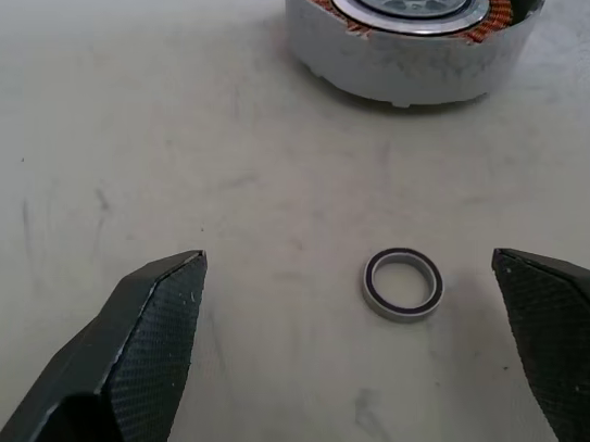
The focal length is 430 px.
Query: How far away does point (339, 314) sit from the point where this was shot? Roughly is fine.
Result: 107 millimetres
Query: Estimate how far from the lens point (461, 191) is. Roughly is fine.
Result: 132 millimetres
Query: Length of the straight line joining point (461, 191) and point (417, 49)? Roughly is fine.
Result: 49 millimetres
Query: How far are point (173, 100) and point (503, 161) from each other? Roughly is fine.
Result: 118 millimetres
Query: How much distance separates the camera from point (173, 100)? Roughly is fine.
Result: 159 millimetres
